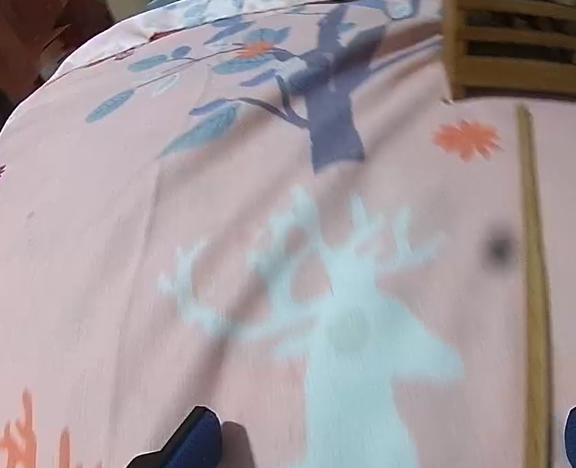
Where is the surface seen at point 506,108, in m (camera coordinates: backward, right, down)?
(-0.188, 0.106, -0.067)

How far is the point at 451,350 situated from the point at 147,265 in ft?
0.388

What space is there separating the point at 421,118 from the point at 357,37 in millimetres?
94

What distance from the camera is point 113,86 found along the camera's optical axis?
31.3 cm

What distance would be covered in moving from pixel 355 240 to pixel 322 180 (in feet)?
0.115

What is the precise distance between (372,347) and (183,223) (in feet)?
0.313

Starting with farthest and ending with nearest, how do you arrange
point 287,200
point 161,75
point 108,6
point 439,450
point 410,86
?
point 108,6 > point 161,75 > point 410,86 > point 287,200 > point 439,450

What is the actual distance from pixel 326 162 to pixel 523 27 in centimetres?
12.0

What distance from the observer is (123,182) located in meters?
0.209

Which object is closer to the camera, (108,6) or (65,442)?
(65,442)

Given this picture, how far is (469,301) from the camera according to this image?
12.3 centimetres

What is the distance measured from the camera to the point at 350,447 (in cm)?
10.3

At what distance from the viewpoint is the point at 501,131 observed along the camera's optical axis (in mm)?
177

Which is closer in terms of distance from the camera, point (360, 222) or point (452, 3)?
point (360, 222)

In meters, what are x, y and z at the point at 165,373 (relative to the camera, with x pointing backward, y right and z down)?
(-0.131, -0.042, 0.044)

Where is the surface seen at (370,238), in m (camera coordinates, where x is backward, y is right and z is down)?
(-0.148, 0.029, 0.002)

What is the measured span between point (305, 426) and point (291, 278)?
0.051 m

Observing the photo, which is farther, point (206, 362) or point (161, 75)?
point (161, 75)

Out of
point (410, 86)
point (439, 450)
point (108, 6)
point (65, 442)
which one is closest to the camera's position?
point (439, 450)

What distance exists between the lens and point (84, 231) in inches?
7.57

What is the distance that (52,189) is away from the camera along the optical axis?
0.231 meters

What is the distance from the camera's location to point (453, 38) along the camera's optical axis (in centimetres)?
18.4

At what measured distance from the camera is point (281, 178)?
0.179 m
